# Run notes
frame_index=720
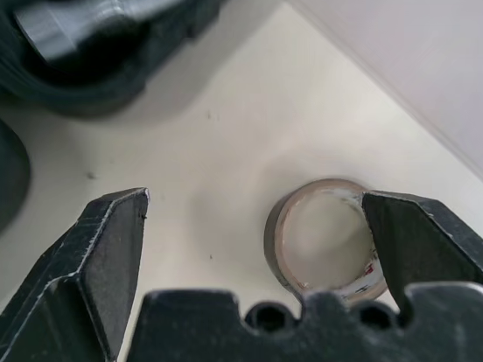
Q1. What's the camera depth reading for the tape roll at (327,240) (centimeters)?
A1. Maybe 14 cm.

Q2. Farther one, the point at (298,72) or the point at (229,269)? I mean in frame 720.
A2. I think the point at (298,72).

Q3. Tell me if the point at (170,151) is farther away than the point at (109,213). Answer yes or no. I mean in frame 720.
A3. Yes.

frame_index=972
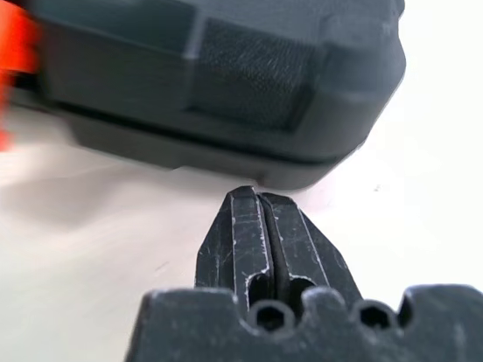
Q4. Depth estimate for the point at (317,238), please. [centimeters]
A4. Looks like 7 cm.

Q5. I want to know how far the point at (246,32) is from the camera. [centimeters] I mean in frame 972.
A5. The depth is 9 cm.

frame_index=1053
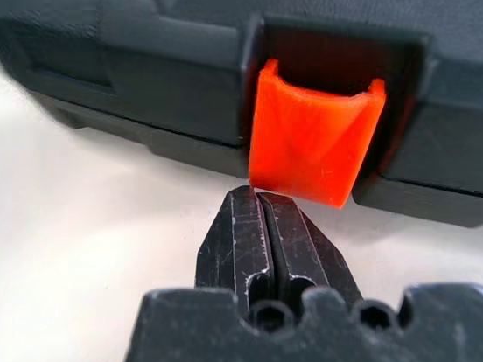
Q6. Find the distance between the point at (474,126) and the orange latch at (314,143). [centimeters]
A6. Somewhere around 3 cm.

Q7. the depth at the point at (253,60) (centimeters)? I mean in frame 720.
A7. Around 16 cm.

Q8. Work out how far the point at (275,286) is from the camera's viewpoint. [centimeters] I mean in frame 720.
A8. Somewhere near 14 cm.

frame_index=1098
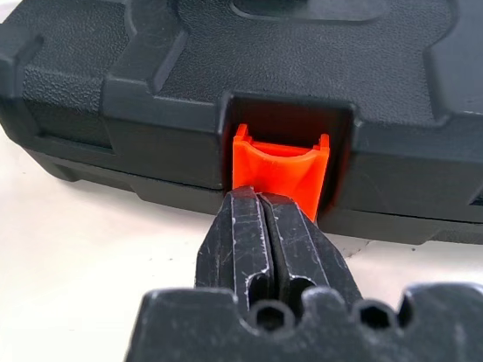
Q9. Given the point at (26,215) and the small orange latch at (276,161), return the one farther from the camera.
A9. The point at (26,215) sits farther back.

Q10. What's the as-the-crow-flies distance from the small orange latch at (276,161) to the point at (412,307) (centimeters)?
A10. roughly 6 cm

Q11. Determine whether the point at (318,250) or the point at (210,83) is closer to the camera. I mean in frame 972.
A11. That would be the point at (318,250).

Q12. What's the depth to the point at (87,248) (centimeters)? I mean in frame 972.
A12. Around 11 cm.

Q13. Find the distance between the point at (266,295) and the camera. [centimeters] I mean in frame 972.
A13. I'd say 6 cm.

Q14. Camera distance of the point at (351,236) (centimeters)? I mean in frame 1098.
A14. Somewhere near 13 cm.

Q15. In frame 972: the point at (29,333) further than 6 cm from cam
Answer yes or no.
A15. Yes.

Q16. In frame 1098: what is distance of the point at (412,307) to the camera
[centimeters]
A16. I'd say 5 cm.

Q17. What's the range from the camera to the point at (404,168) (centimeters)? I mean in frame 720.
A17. I'd say 16 cm.

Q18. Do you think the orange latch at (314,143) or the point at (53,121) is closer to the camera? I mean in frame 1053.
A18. Pretty sure it's the orange latch at (314,143).

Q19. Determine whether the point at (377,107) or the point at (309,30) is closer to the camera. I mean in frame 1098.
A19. Going with the point at (377,107).

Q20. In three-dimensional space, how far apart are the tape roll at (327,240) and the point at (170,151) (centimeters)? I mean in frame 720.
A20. Close to 8 cm.

